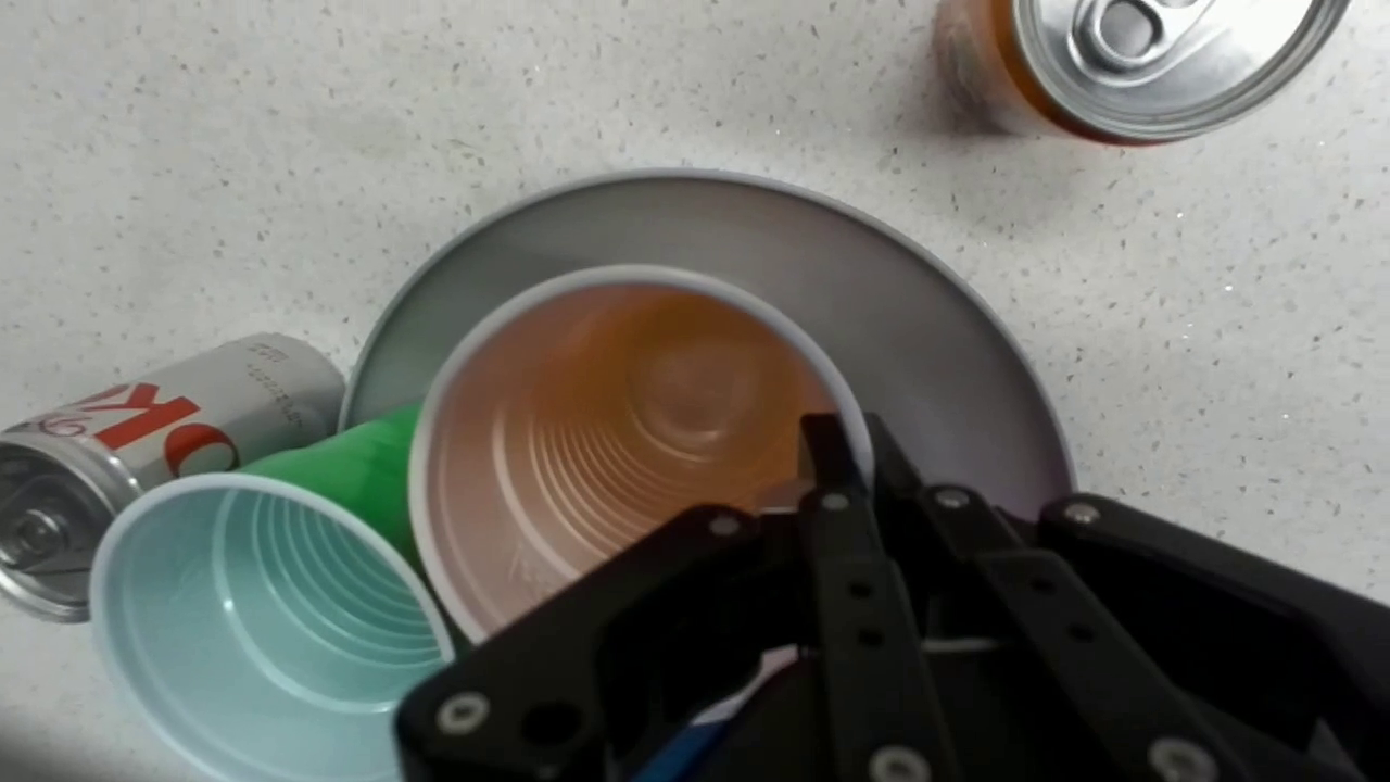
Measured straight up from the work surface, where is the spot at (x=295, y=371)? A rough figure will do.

2cm

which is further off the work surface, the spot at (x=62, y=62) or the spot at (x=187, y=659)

The spot at (x=187, y=659)

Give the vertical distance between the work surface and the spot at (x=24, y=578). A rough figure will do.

11cm

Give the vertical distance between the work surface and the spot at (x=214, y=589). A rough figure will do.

9cm

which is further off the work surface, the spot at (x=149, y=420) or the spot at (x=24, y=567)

The spot at (x=24, y=567)

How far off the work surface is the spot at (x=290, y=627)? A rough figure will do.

8cm

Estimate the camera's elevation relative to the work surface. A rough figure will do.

26cm

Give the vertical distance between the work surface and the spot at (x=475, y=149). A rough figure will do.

0cm

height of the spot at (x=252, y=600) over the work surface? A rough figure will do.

9cm

